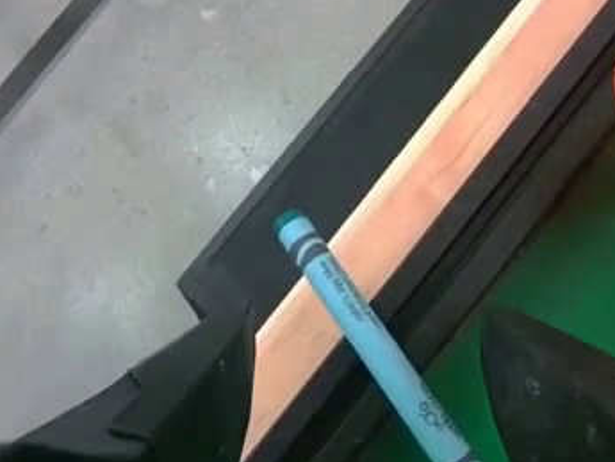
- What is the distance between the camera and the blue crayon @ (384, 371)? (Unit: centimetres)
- 13.1 centimetres
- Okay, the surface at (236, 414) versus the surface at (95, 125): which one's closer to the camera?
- the surface at (236, 414)
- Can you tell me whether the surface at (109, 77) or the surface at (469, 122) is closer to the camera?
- the surface at (469, 122)
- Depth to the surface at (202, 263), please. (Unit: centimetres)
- 56.8 centimetres
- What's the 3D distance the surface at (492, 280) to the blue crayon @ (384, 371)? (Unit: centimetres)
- 3.8 centimetres
